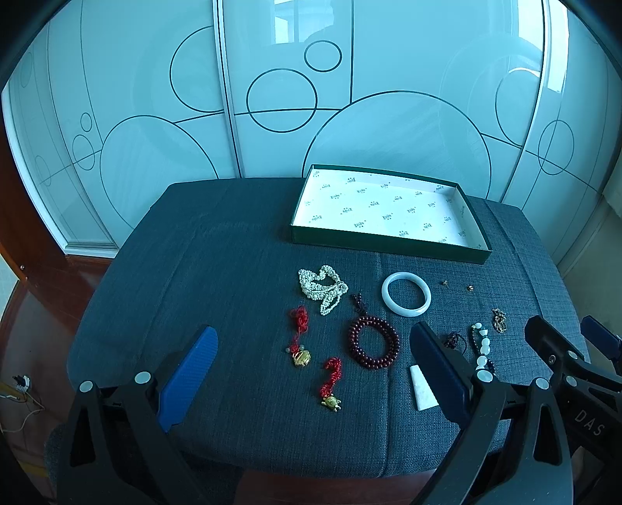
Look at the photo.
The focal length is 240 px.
depth of pixel [398, 196]
(in centimeters) Round it.
46
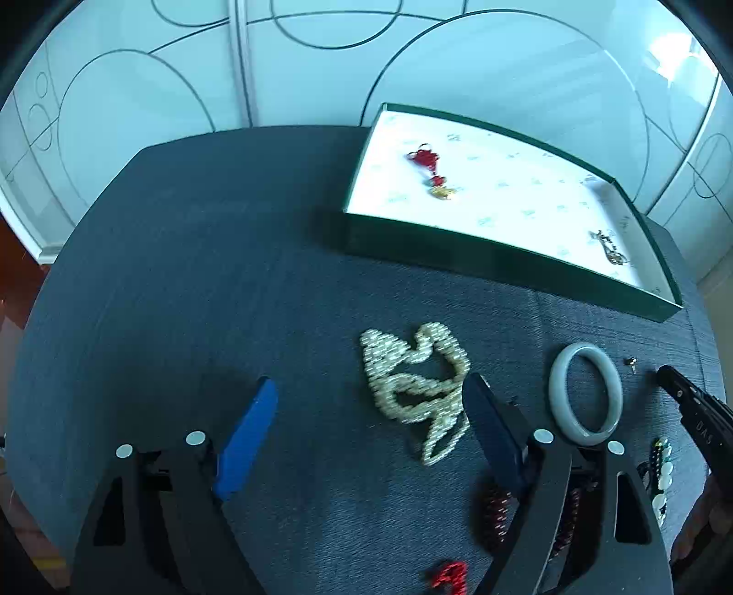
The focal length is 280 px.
depth of pixel [346, 78]
(in centimeters) Round it.
26
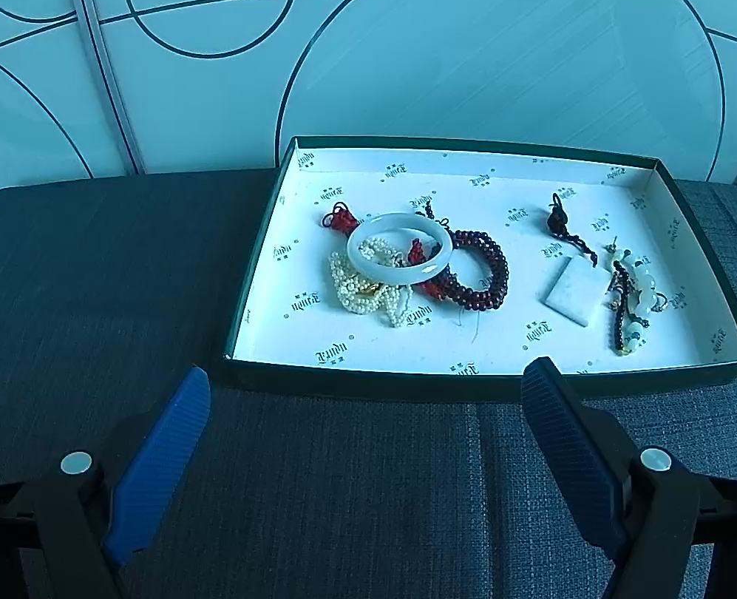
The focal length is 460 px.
depth of pixel [57, 253]
(in centimeters) Round it.
33
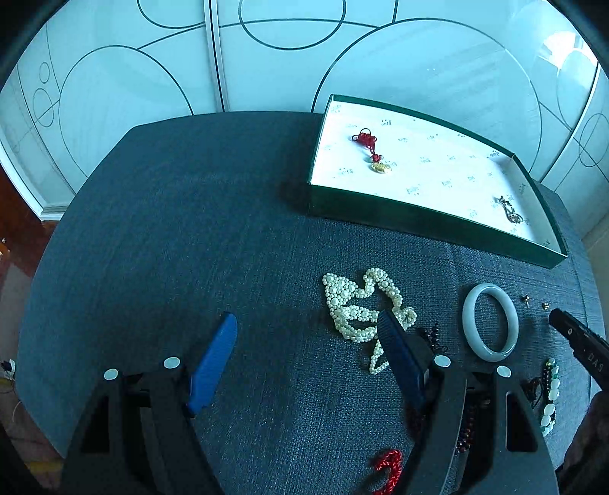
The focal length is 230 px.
depth of pixel [181, 194]
(in centimeters) Round it.
21
